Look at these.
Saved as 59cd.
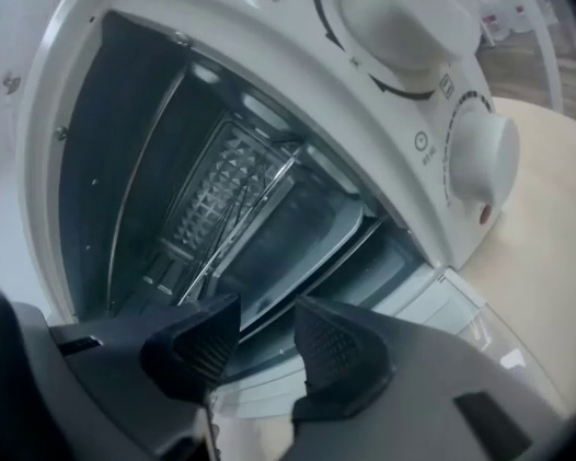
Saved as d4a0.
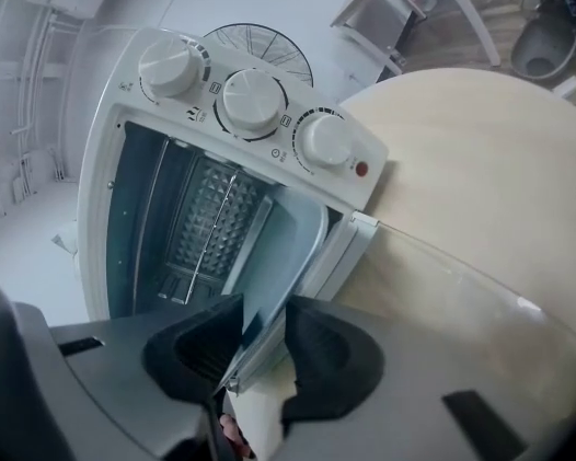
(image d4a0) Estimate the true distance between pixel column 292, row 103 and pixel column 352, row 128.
55 millimetres
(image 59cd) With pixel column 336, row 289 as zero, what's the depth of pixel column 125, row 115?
-92 millimetres
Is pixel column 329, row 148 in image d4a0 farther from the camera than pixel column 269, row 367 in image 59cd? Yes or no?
no
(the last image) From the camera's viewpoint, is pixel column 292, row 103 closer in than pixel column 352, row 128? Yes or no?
yes
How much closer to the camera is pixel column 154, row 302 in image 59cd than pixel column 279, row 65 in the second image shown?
504 millimetres
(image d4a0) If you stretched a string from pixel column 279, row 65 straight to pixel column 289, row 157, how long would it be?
1115 millimetres
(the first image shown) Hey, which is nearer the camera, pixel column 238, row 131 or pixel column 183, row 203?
pixel column 238, row 131
